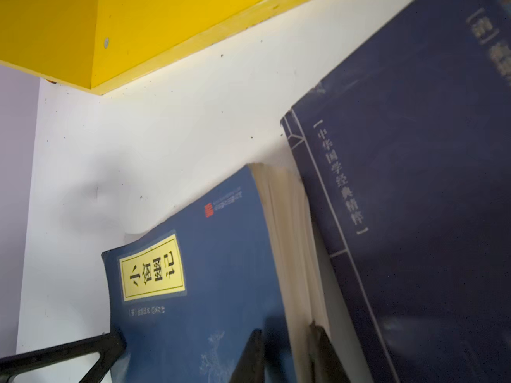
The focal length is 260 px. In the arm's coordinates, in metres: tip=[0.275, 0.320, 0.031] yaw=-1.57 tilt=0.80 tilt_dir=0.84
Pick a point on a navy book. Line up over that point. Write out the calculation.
Navy book: pixel (487, 201)
Spot straight below the gripper: (286, 343)
Error right in the picture ≈ 0.059 m
Error up in the picture ≈ 0.048 m
Picture right, in the arm's axes = (cos(yaw), sin(yaw)) = (cos(-1.57), sin(-1.57)) = (0.001, -1.000)
Picture up, in the arm's axes = (-sin(yaw), cos(yaw)) = (1.000, 0.001)
Move = error right · picture right + error up · picture up = 0.059 · (0.001, -1.000) + 0.048 · (1.000, 0.001) = (0.048, -0.059) m
New position = tip + move = (0.275, 0.320) + (0.048, -0.059) = (0.323, 0.261) m
Distance to move = √(0.048² + (-0.059)²) = 0.076 m
Lined up before moving (within 0.02 m)? 0.076 ≥ 0.02, so no
